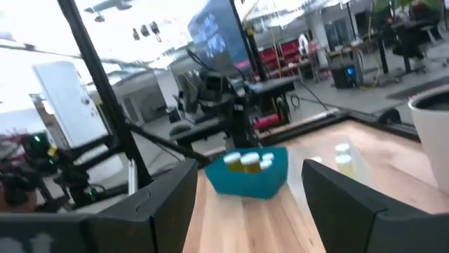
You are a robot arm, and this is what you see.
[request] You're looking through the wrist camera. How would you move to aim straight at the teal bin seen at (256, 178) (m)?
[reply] Right 0.046 metres, then down 0.207 metres.
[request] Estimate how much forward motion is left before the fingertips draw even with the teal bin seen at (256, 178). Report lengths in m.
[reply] 0.306 metres.
